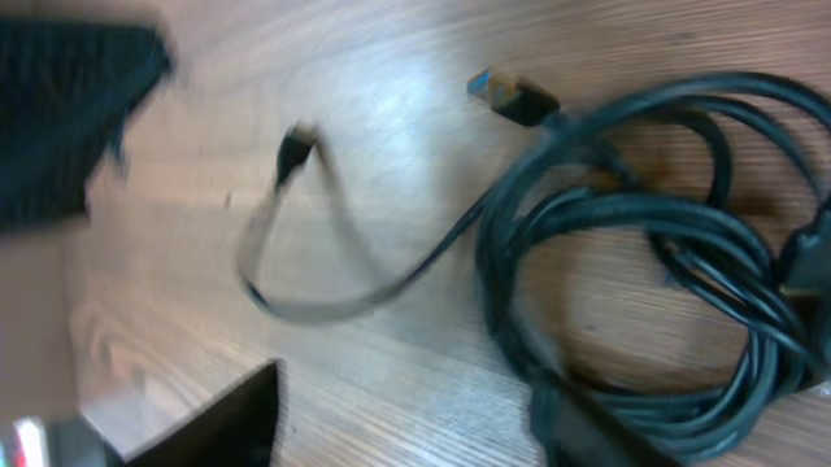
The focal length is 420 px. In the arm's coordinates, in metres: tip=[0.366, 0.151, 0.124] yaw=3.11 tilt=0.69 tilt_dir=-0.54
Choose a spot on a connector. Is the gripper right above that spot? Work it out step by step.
Connector: at (517, 99)
Spot straight below the gripper: (574, 280)
Offset right in the picture ≈ -0.028 m
Offset up in the picture ≈ 0.087 m
Picture right, in the arm's axes = (cos(yaw), sin(yaw)) = (cos(3.11), sin(3.11)) = (-1.000, 0.032)
Picture up, in the arm's axes = (-sin(yaw), cos(yaw)) = (-0.032, -1.000)
Move = offset right × picture right + offset up × picture up = -0.028 × (-1.000, 0.032) + 0.087 × (-0.032, -1.000) = (0.025, -0.088) m
New position = tip + move = (0.366, 0.151) + (0.025, -0.088) = (0.391, 0.063) m
Length of the move = √(0.025² + (-0.088)²) = 0.091 m
Lined up (within 0.02 m)? 0.091 ≥ 0.02, so no
